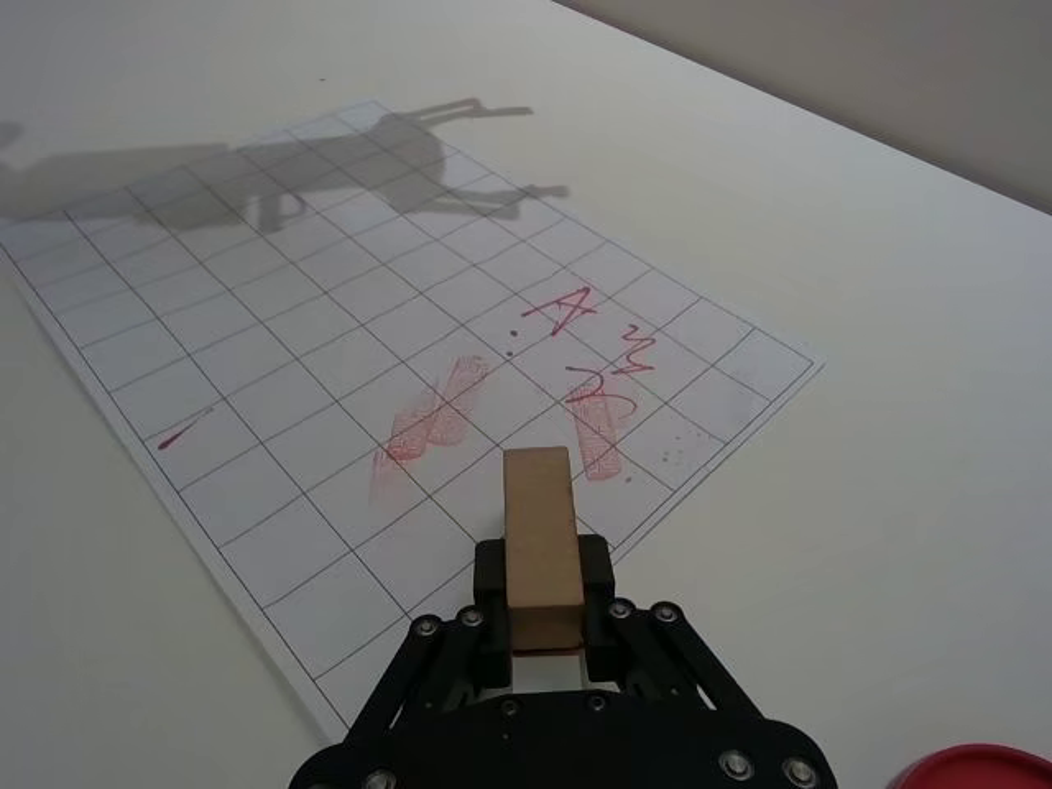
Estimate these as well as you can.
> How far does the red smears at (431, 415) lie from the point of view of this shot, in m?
roughly 0.236m
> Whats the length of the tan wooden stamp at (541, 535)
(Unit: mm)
roughly 52mm
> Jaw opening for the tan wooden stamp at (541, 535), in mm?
roughly 18mm
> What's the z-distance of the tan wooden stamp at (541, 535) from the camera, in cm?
roughly 16.3cm
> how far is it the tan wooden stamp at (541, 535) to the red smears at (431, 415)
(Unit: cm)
roughly 8.7cm
